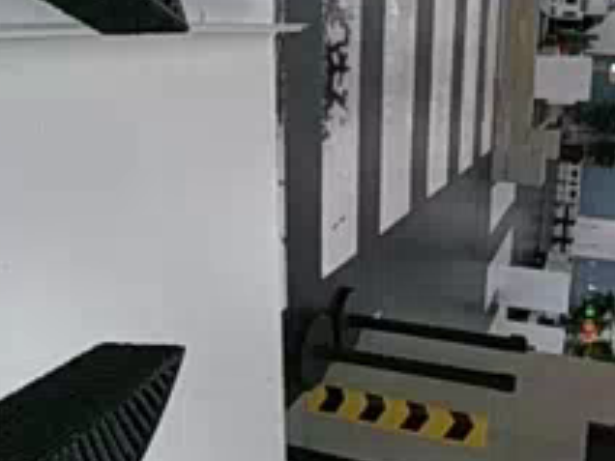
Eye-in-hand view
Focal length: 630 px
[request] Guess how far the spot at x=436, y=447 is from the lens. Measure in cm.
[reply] 266.2 centimetres
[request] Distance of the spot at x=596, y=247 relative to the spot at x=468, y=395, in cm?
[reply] 1079.8 centimetres
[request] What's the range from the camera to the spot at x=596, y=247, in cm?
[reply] 1222.5 centimetres
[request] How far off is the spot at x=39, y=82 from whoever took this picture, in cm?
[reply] 47.3 centimetres
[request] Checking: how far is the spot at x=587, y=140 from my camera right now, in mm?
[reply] 12101 millimetres
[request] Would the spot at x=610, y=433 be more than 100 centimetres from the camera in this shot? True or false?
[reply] true
